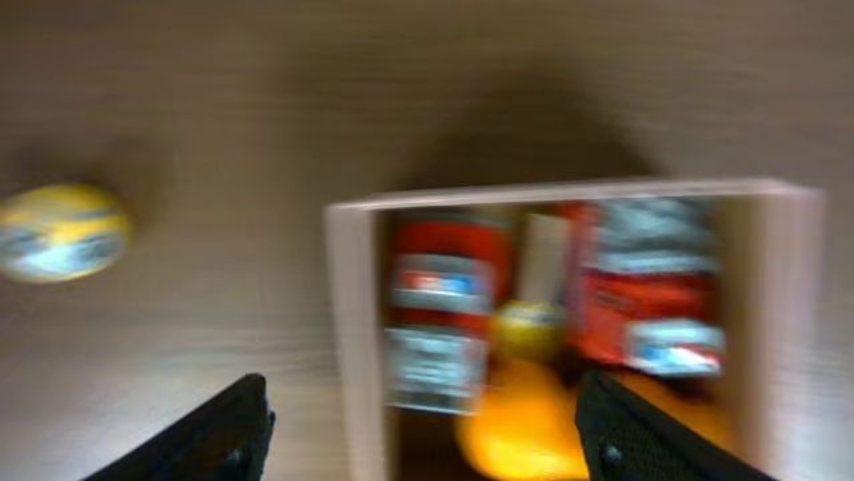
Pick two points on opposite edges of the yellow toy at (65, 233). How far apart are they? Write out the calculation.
Physical size: about 5.8 cm
Edge pixels: (65, 185), (65, 279)
Size in pixels = 279 - 185 = 94 px
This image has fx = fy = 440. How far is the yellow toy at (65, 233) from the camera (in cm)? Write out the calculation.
Distance = focal length * physical size / size in pixels = 440 * 5.8 / 94 = 27.1 cm
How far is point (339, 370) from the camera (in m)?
0.306
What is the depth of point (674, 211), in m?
0.216
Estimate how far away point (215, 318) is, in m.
0.306
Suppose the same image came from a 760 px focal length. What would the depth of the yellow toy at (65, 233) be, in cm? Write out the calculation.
Distance = focal length * physical size / size in pixels = 760 * 5.8 / 94 = 46.9 cm
